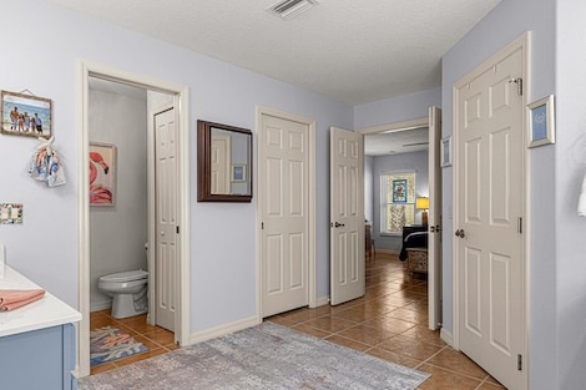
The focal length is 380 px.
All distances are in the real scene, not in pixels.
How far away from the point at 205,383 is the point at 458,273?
2.12 meters

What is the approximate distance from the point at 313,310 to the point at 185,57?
9.75 feet

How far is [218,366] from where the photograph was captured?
9.17ft

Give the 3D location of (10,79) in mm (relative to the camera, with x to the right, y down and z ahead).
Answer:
(-1729, -710, 2289)

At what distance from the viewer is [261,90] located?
394 centimetres

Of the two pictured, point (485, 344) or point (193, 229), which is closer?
point (485, 344)

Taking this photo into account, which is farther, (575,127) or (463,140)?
(463,140)

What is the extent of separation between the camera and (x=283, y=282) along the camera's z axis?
164 inches

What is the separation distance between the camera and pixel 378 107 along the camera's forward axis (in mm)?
4935

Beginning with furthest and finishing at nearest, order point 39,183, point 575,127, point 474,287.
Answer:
point 474,287, point 39,183, point 575,127

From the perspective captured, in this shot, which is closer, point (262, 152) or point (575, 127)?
point (575, 127)

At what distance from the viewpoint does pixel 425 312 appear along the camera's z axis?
4.31m

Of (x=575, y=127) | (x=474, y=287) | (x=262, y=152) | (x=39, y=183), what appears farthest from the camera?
(x=262, y=152)

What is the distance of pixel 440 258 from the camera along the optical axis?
3.70 meters

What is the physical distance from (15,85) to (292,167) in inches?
104

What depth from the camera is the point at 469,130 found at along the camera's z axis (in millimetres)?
2967

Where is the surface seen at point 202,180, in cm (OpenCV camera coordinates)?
(-80, -13, 333)

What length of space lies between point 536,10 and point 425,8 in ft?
2.23

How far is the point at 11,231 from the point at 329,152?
11.0ft

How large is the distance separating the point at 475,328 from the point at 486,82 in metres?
1.80

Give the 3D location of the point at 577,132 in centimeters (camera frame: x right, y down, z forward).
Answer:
(143, -31, 195)

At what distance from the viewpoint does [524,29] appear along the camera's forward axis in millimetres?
2290

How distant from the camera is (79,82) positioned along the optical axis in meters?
2.59
